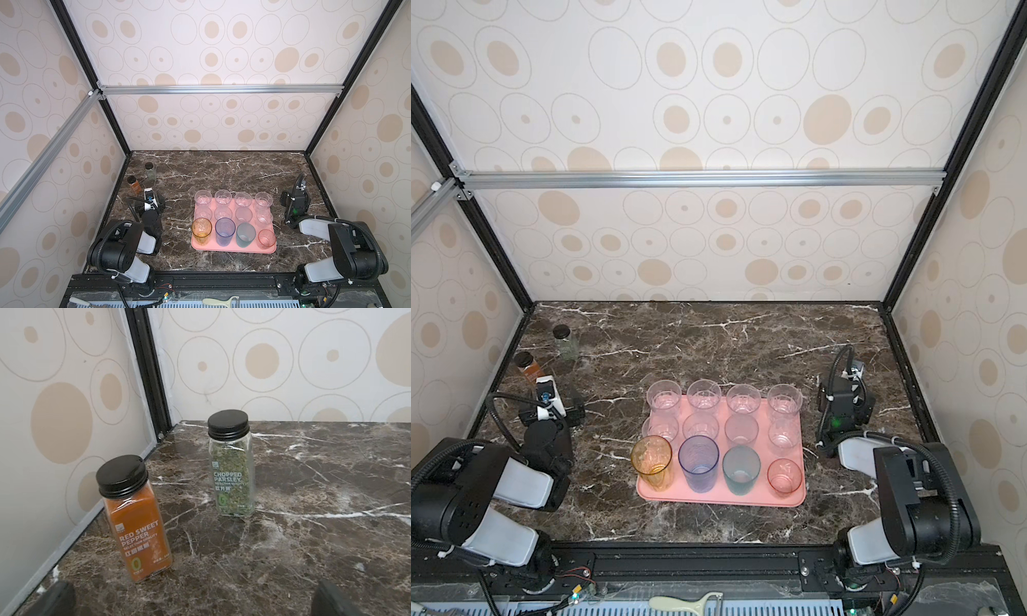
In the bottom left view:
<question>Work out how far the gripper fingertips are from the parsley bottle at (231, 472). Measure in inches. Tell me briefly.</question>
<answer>About 7.9in from the parsley bottle at (231, 472).</answer>
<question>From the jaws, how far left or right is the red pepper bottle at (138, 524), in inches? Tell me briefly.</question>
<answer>Maybe 1.8in left.</answer>
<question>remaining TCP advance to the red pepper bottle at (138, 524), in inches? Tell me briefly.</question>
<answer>It's 4.8in.</answer>
